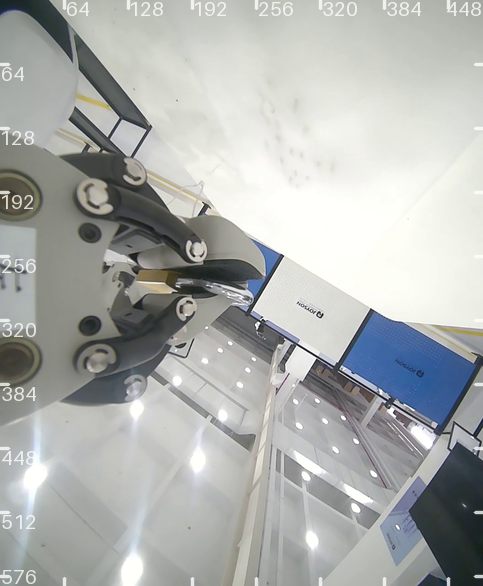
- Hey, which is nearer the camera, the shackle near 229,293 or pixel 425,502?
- the shackle near 229,293
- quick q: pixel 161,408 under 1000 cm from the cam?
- yes
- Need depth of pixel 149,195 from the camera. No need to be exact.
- about 8 cm
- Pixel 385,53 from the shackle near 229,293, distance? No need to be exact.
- about 13 cm
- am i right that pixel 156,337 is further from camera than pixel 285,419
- no
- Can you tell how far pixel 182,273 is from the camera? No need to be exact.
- about 12 cm
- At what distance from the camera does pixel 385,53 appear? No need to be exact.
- about 9 cm
